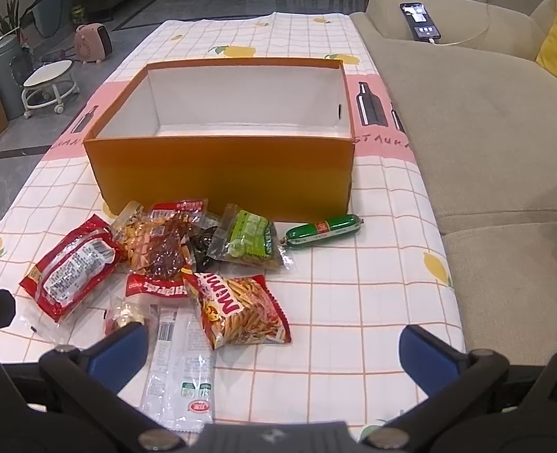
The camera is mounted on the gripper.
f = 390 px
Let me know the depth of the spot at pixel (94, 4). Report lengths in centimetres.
It's about 257.9 cm away.
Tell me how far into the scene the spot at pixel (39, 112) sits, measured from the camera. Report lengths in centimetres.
Maybe 157.4 cm.
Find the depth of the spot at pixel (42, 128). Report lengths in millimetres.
Roughly 1459 mm from the viewpoint.
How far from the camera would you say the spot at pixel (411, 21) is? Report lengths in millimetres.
Approximately 960 mm.
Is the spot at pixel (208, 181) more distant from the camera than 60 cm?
No.
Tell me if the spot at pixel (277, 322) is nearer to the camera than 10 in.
No.
